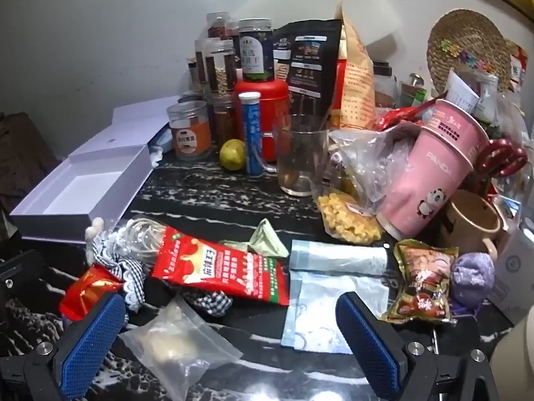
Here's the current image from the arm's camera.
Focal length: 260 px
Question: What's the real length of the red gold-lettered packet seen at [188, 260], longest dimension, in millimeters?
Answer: 139 mm

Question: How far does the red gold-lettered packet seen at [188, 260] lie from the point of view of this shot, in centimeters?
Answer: 24.3 cm

